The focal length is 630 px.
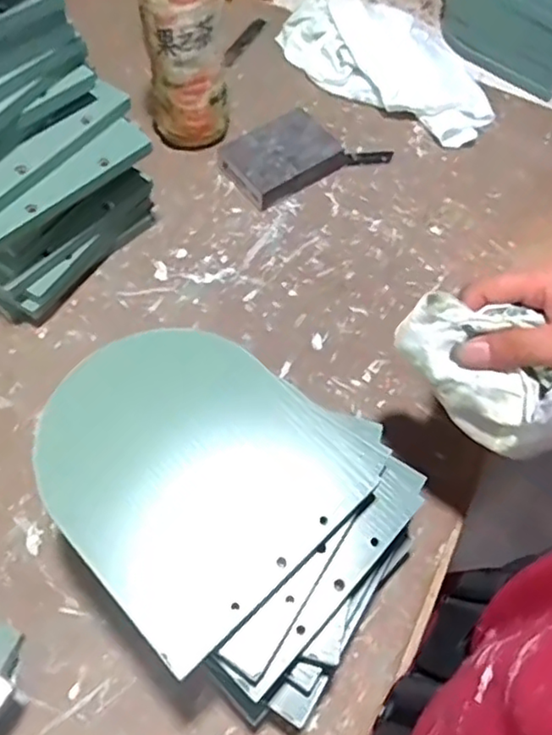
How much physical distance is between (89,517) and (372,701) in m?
0.21

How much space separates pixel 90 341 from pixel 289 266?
181 millimetres

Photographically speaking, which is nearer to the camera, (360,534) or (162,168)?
(360,534)

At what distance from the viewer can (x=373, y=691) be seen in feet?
1.30

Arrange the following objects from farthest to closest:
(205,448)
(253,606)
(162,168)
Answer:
1. (162,168)
2. (205,448)
3. (253,606)

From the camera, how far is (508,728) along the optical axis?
0.20 meters

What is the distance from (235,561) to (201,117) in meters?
0.42

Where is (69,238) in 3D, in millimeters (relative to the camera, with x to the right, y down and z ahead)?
(-162, -101, 493)

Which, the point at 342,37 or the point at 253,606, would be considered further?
the point at 342,37

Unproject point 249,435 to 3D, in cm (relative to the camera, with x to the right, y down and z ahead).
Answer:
(-1.6, 3.9, 36.8)

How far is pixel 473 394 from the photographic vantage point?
0.35 m

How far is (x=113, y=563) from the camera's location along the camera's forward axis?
0.33 m

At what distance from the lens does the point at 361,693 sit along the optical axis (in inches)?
15.52

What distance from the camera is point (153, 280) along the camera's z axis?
1.754 ft

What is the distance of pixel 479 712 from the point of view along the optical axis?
0.22 metres

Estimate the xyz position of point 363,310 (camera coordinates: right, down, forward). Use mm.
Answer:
(74, -48, 531)

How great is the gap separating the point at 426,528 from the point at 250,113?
44.9 cm

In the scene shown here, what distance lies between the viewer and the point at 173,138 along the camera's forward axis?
0.60 meters

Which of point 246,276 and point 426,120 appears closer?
point 246,276

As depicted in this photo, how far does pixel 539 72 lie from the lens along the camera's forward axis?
67.9 centimetres

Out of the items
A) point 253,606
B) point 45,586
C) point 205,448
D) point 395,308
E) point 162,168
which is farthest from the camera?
point 162,168

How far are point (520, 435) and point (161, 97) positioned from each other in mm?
429

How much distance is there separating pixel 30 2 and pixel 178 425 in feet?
0.95
